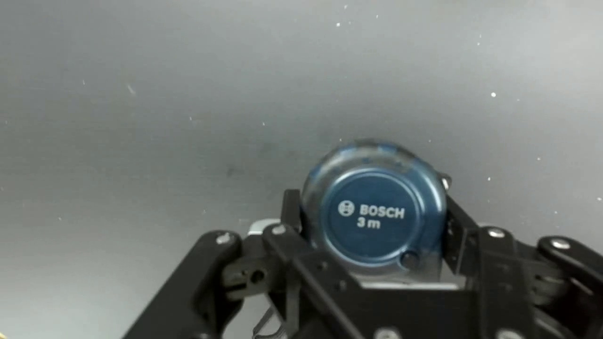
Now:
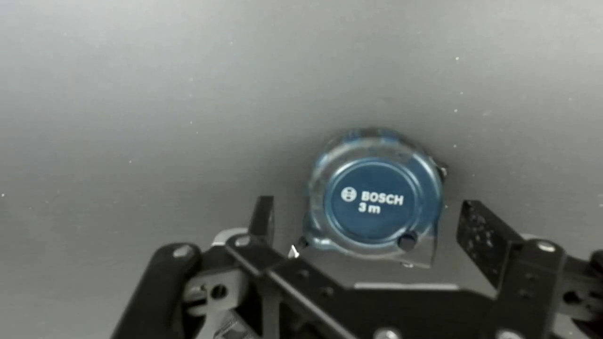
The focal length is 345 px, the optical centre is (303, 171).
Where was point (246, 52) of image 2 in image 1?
out of view
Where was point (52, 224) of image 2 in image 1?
out of view
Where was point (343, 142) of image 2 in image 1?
moved
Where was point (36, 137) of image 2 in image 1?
out of view
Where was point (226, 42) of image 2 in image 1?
out of view
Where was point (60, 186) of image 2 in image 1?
out of view
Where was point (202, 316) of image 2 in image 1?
on the gripper
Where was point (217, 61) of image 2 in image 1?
out of view
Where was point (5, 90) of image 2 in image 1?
out of view
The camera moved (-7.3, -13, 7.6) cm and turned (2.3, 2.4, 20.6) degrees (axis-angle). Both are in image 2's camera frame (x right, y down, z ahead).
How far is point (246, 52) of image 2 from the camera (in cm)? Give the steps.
In image 1: out of view, so can't triangulate
Depth by eye ≈ 17.8 cm
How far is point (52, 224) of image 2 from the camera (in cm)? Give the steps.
In image 1: out of view, so can't triangulate
Depth by eye ≈ 21.8 cm
